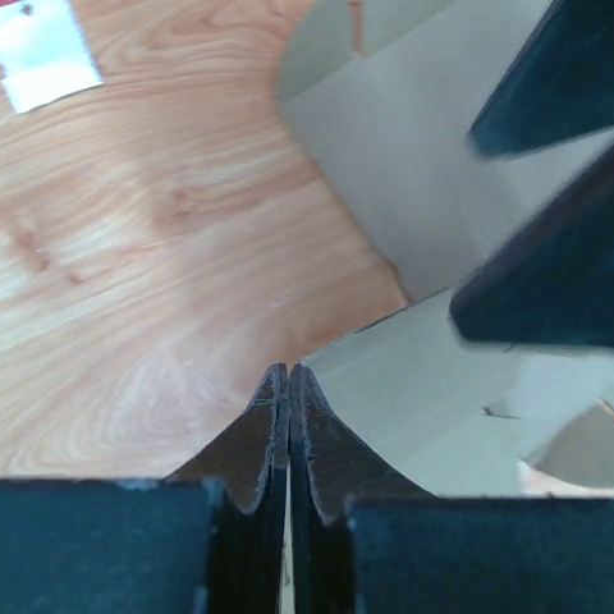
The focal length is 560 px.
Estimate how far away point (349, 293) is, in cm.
32.8
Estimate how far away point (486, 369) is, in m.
0.317
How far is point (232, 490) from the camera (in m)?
0.071
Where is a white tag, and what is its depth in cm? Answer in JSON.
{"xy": [31, 28], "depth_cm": 32.6}
